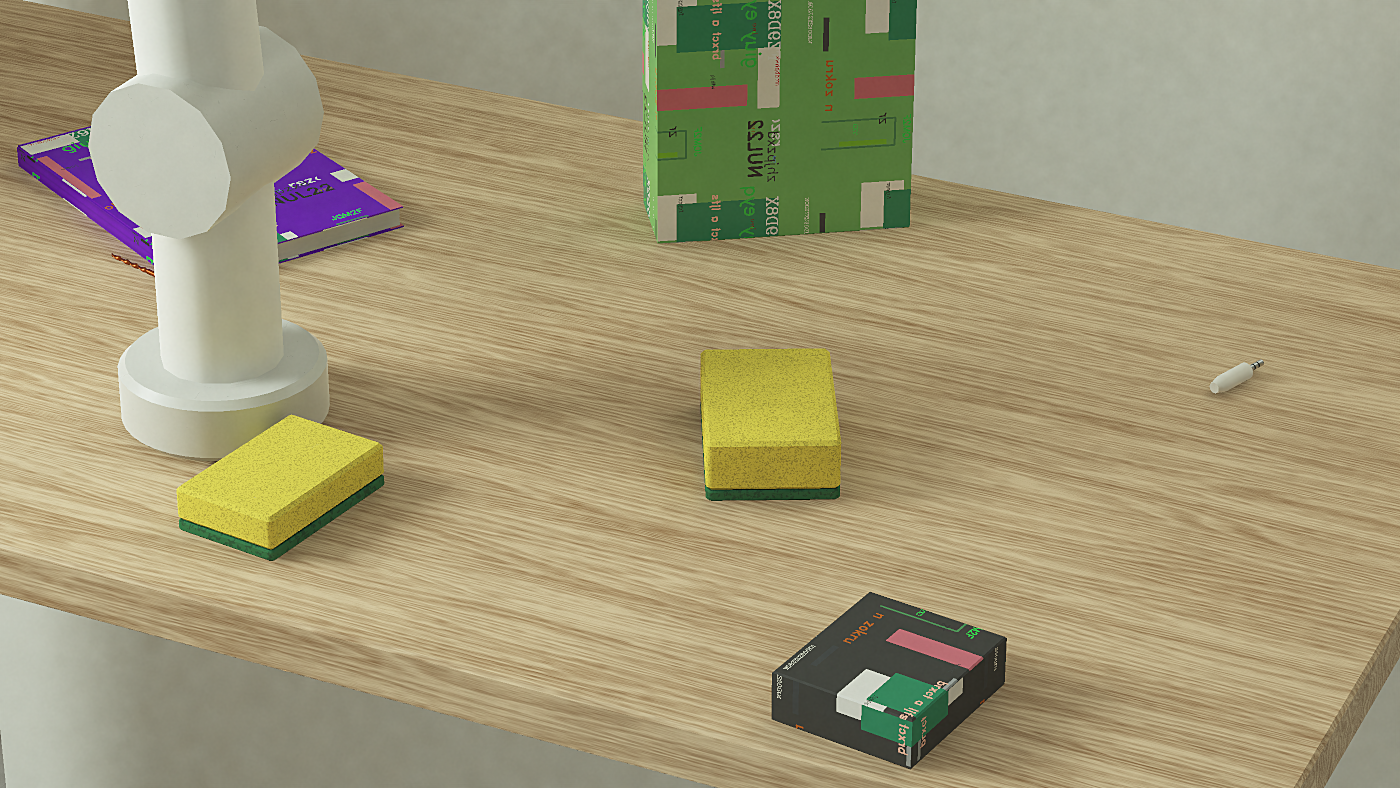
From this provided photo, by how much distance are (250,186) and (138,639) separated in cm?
115.6

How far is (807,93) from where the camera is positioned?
2.077m

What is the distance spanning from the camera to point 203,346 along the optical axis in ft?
6.135

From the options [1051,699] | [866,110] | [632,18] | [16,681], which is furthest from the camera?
[16,681]

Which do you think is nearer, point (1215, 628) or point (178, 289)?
point (1215, 628)

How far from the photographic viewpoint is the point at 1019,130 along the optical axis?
93.40 inches

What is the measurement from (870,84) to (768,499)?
0.335 metres

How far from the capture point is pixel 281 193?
213.6cm

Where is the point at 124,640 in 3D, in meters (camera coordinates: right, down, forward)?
(-0.458, 0.196, 2.924)

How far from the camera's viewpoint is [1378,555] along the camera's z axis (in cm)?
179.9

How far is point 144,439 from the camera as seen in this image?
1.886 meters

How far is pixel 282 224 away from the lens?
2098 mm

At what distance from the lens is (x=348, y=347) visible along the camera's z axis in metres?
1.992

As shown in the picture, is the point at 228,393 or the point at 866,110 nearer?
the point at 228,393

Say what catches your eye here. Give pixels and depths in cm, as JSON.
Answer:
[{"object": "box", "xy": [889, 679], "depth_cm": 164.8}, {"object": "plug", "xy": [1234, 376], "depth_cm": 194.8}]

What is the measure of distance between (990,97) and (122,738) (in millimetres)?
1006

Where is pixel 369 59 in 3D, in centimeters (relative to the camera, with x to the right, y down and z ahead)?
(-23.2, -23.4, 257.4)

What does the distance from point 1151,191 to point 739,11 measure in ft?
1.350
